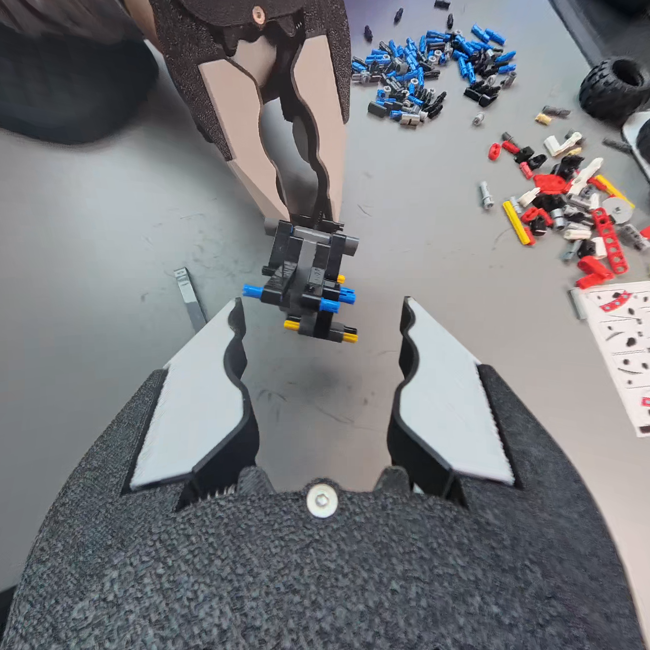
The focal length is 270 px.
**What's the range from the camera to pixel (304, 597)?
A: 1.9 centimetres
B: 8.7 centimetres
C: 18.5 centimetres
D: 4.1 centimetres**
D: 4.1 centimetres

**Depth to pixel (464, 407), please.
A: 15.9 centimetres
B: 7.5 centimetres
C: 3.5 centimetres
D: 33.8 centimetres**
B: 7.5 centimetres

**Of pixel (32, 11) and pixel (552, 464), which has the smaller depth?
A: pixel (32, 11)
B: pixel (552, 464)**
B: pixel (552, 464)

